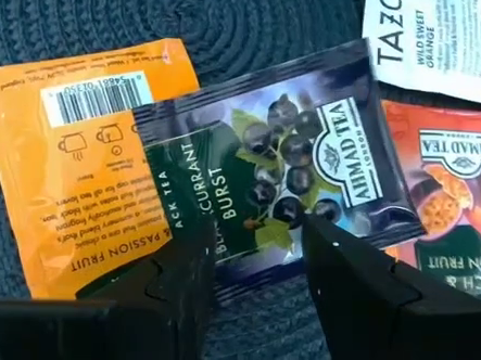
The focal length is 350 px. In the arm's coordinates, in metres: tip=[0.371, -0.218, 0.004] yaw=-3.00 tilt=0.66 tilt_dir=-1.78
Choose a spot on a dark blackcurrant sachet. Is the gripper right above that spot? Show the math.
Dark blackcurrant sachet: pixel (273, 176)
Spot straight below the gripper: (240, 231)
Offset right in the picture ≈ 0.011 m
Offset up in the picture ≈ 0.018 m
Picture right, in the arm's axes = (cos(yaw), sin(yaw)) = (cos(-3.00), sin(-3.00)) = (-0.990, -0.141)
Picture up, in the arm's axes = (-sin(yaw), cos(yaw)) = (0.141, -0.990)
Move = offset right × picture right + offset up × picture up = 0.011 × (-0.990, -0.141) + 0.018 × (0.141, -0.990) = (-0.008, -0.019) m
New position = tip + move = (0.371, -0.218) + (-0.008, -0.019) = (0.363, -0.237) m
Length of the move = √((-0.008)² + (-0.019)²) = 0.021 m
Lined up (within 0.02 m)? 0.021 ≥ 0.02, so no
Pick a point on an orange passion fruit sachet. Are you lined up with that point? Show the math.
Orange passion fruit sachet: pixel (88, 154)
Spot straight below the gripper: (240, 231)
Offset right in the picture ≈ -0.050 m
Offset up in the picture ≈ 0.023 m
Picture right, in the arm's axes = (cos(yaw), sin(yaw)) = (cos(-3.00), sin(-3.00)) = (-0.990, -0.141)
Picture up, in the arm's axes = (-sin(yaw), cos(yaw)) = (0.141, -0.990)
Move = offset right × picture right + offset up × picture up = -0.050 × (-0.990, -0.141) + 0.023 × (0.141, -0.990) = (0.053, -0.016) m
New position = tip + move = (0.371, -0.218) + (0.053, -0.016) = (0.424, -0.234) m
Length of the move = √(0.053² + (-0.016)²) = 0.055 m
Lined up (within 0.02 m)? 0.055 ≥ 0.02, so no
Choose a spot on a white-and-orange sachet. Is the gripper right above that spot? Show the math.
White-and-orange sachet: pixel (446, 35)
Spot straight below the gripper: (240, 231)
Offset right in the picture ≈ 0.086 m
Offset up in the picture ≈ 0.081 m
Picture right, in the arm's axes = (cos(yaw), sin(yaw)) = (cos(-3.00), sin(-3.00)) = (-0.990, -0.141)
Picture up, in the arm's axes = (-sin(yaw), cos(yaw)) = (0.141, -0.990)
Move = offset right × picture right + offset up × picture up = 0.086 × (-0.990, -0.141) + 0.081 × (0.141, -0.990) = (-0.074, -0.092) m
New position = tip + move = (0.371, -0.218) + (-0.074, -0.092) = (0.297, -0.310) m
Length of the move = √((-0.074)² + (-0.092)²) = 0.118 m
Lined up (within 0.02 m)? 0.118 ≥ 0.02, so no
